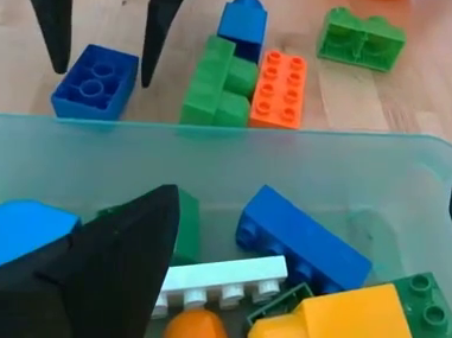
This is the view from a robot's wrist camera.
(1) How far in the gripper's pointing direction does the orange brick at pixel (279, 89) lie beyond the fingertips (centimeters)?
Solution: 15.0
